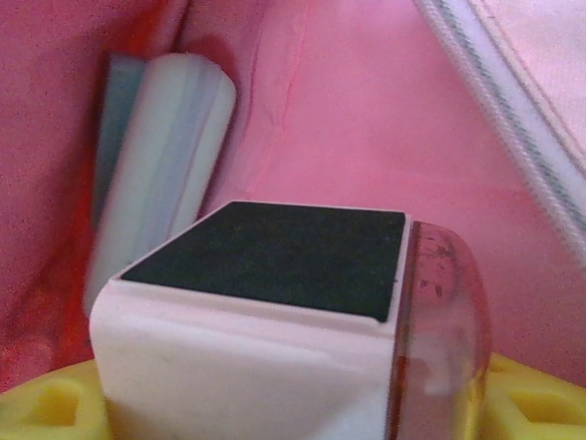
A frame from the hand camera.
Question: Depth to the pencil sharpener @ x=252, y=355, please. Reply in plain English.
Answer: The z-distance from the camera to the pencil sharpener @ x=252, y=355 is 5.7 cm.

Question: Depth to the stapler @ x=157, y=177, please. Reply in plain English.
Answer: The camera depth at the stapler @ x=157, y=177 is 22.4 cm.

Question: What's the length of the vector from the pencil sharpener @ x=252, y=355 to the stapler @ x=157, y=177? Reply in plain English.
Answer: Taking depth into account, the pencil sharpener @ x=252, y=355 and the stapler @ x=157, y=177 are 18.6 cm apart.

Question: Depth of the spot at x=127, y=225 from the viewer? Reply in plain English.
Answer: The z-distance from the camera to the spot at x=127, y=225 is 22.7 cm.

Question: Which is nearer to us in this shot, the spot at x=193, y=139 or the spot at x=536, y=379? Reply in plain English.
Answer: From the camera's viewpoint, the closer of the spot at x=193, y=139 and the spot at x=536, y=379 is the spot at x=536, y=379.

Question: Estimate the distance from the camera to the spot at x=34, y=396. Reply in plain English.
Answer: The camera is separated from the spot at x=34, y=396 by 6.8 cm.

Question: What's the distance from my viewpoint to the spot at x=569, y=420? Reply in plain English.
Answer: The depth of the spot at x=569, y=420 is 6.2 cm.

